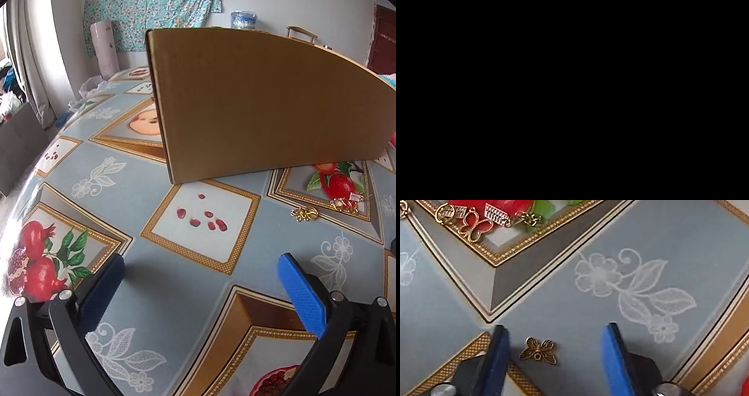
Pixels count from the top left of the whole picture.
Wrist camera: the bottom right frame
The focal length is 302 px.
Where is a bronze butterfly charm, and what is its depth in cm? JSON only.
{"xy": [538, 350], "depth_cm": 13.9}
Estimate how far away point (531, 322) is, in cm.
14.5
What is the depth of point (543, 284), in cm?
15.4
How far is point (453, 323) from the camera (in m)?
0.146
